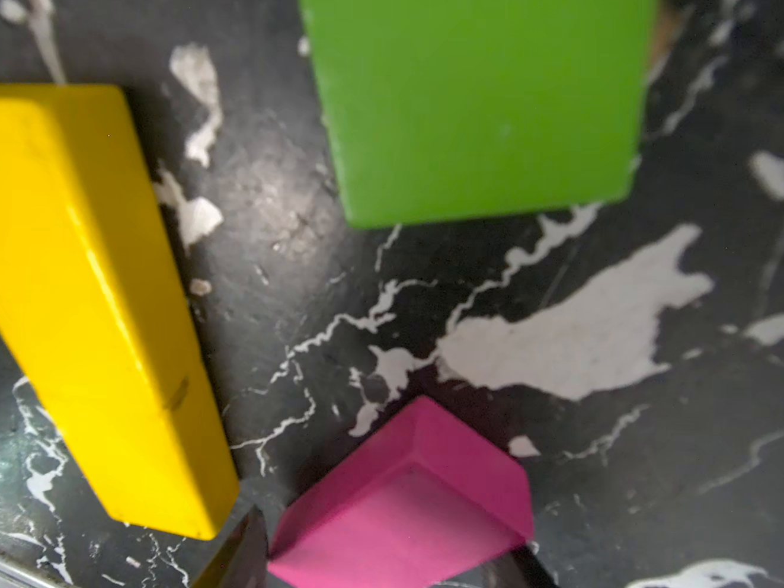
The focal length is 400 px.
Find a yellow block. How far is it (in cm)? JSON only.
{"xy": [21, 166], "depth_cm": 5.2}
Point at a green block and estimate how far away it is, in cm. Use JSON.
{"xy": [480, 48], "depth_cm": 3.6}
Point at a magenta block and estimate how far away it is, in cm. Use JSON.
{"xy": [420, 507], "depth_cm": 7.2}
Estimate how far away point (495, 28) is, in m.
0.035
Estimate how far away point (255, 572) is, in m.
0.071
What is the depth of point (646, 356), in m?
0.065
